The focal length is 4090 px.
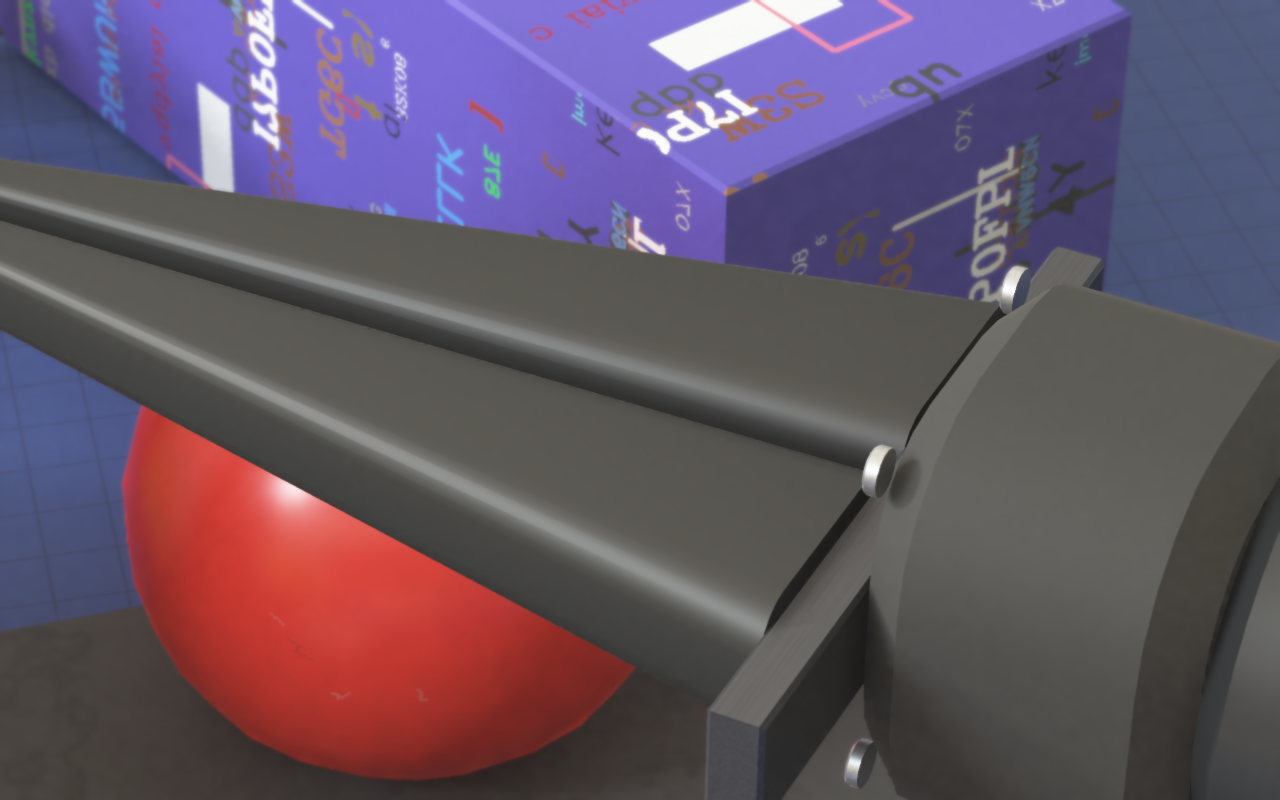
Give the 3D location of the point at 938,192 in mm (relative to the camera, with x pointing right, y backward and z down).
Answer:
(43, -591, -30)

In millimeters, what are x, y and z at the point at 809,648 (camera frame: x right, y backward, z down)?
(16, -385, 23)

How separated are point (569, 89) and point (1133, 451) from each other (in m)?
0.214

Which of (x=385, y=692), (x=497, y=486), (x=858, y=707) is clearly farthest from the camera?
(x=858, y=707)

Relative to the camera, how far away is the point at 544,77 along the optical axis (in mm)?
586

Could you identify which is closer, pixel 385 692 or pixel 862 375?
pixel 862 375

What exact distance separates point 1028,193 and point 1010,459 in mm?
227

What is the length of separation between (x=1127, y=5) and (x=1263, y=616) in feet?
1.255

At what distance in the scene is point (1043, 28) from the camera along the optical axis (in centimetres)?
59.5

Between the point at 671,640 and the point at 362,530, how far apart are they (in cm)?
13.8

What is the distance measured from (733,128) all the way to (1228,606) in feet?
0.675

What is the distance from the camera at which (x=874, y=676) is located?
396 mm

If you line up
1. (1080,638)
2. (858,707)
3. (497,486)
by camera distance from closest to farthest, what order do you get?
1. (1080,638)
2. (497,486)
3. (858,707)

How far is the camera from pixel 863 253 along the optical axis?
23.09 inches

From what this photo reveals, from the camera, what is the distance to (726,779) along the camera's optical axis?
38.1 cm

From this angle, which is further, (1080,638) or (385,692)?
(385,692)

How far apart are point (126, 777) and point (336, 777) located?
29mm

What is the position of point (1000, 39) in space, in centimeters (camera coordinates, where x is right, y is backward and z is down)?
(5.2, -59.2, -5.2)

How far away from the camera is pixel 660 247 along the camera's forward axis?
1.899 ft

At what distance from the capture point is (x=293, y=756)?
55.5 cm

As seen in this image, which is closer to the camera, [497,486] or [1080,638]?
[1080,638]

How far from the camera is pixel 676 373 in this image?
16.55 inches

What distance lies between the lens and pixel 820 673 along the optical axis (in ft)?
1.267
